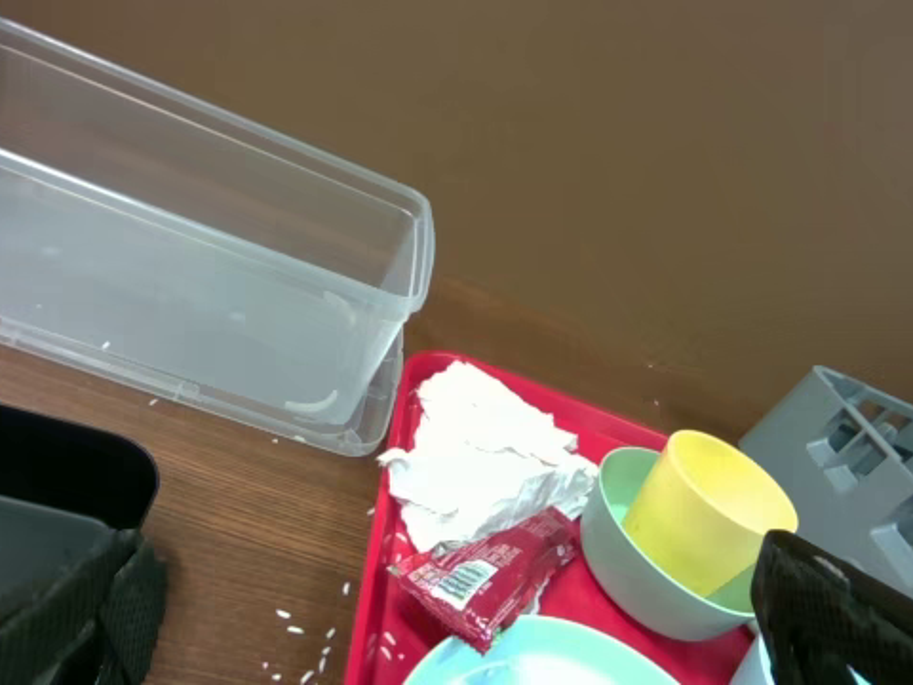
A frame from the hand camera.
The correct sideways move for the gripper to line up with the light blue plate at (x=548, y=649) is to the right.
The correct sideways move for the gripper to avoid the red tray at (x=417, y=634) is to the right.
